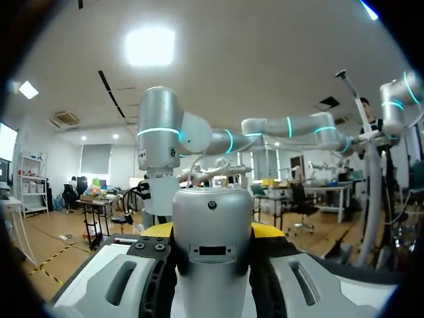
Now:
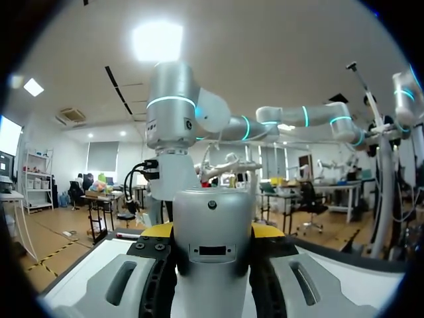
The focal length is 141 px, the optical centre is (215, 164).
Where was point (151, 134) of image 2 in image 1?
[142, 161]
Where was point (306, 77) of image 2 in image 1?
[297, 81]
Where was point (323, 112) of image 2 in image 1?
[307, 123]
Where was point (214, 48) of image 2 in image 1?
[205, 53]
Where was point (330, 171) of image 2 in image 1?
[322, 172]
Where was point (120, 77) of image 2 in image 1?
[113, 81]
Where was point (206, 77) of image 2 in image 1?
[197, 81]
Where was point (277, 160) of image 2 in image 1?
[268, 162]
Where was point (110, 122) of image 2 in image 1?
[103, 125]
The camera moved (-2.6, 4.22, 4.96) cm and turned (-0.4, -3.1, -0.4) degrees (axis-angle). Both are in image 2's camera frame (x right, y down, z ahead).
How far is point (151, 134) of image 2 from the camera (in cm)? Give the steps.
Same point in image 1: (142, 161)
Lens distortion: too large to triangulate
Depth by eye ≈ 21.8 cm
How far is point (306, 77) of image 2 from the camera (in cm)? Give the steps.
Same point in image 1: (297, 81)
Lens distortion: too large to triangulate
Depth by eye ≈ 174.6 cm
